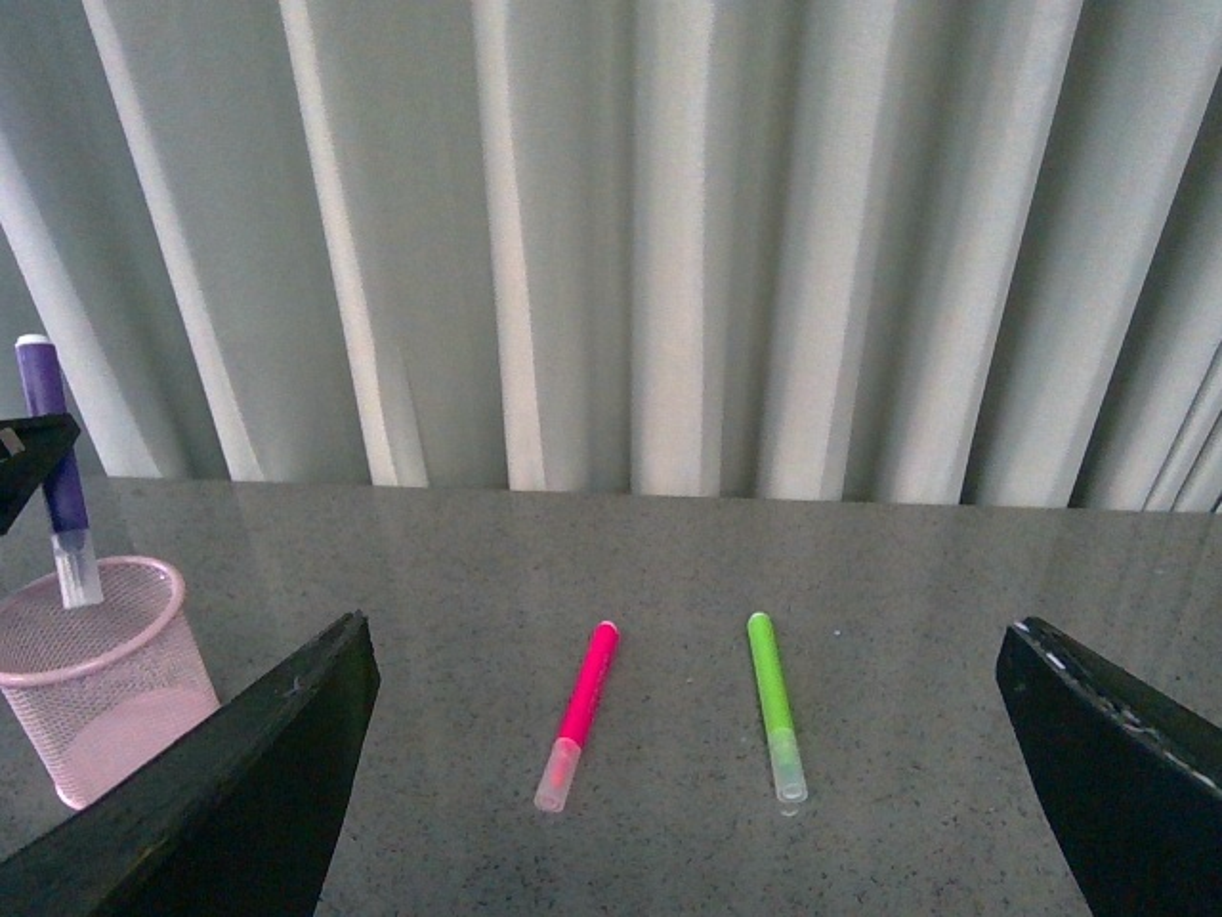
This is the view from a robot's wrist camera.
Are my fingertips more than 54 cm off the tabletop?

No.

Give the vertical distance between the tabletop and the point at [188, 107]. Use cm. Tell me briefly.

Measured up from the tabletop, the point at [188, 107] is at 30.9 cm.

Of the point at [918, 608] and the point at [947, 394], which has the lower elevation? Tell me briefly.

Of the point at [918, 608] and the point at [947, 394], the point at [918, 608] is lower.

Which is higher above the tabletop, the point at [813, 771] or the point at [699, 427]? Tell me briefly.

Of the point at [813, 771] and the point at [699, 427], the point at [699, 427] is higher.

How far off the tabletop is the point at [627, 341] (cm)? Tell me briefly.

The point at [627, 341] is 12.7 cm above the tabletop.

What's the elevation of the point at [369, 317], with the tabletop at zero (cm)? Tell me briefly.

The point at [369, 317] is 16.0 cm above the tabletop.

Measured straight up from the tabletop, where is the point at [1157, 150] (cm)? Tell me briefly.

The point at [1157, 150] is 28.2 cm above the tabletop.

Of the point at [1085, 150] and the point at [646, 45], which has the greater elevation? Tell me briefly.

The one that's higher is the point at [646, 45].

